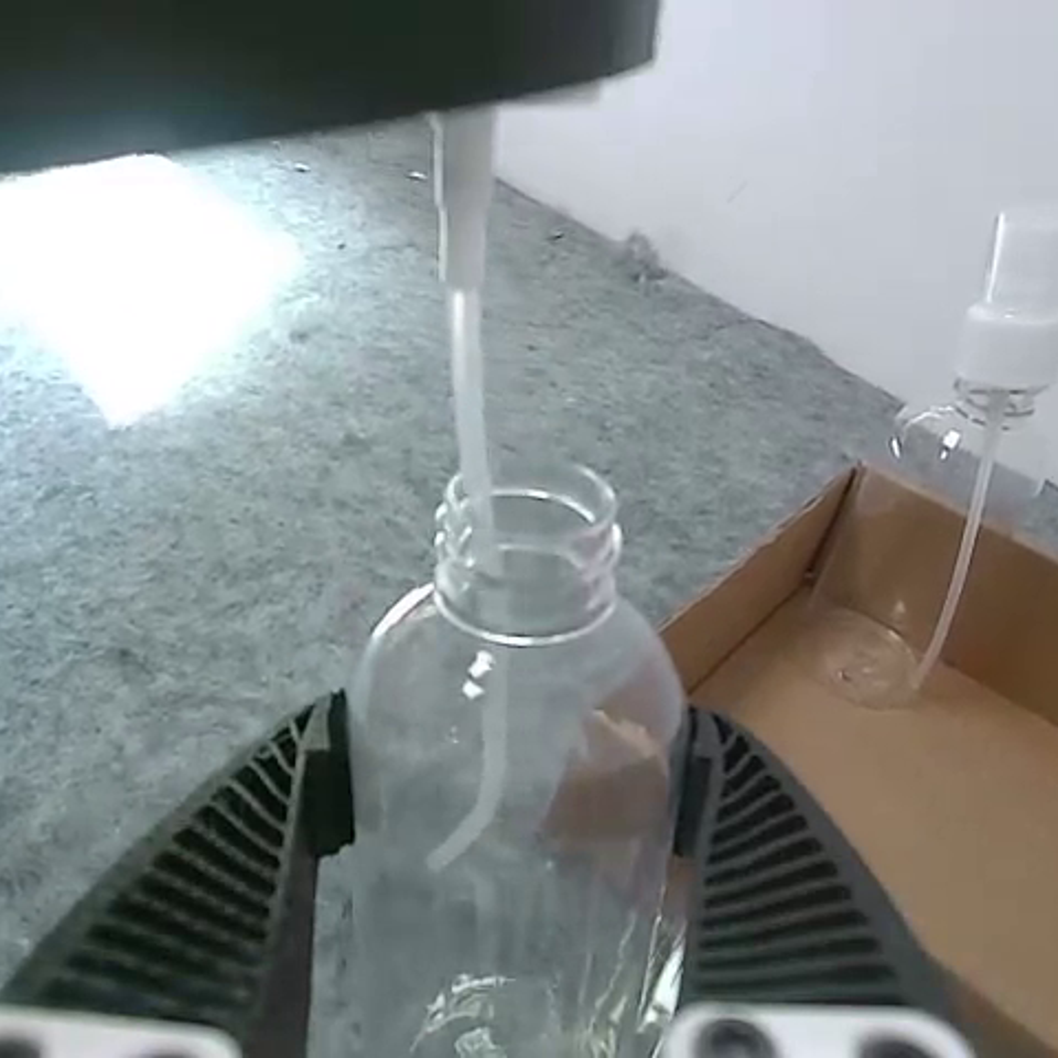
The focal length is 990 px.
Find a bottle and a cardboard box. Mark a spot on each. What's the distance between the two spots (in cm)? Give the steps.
Bottle: pixel (516, 710), depth ≈ 11.2 cm
Cardboard box: pixel (1015, 805), depth ≈ 30.1 cm
Difference in the image plane ≈ 16.4 cm
Depth difference = 30.1 − 11.2 = 18.9 cm
Straight-line distance = √(difference in the image plane² + depth difference²) = √(16.4² + 18.9²) = 25.0 cm
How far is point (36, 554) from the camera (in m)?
0.31
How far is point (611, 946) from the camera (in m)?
0.13
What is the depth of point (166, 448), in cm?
36.4
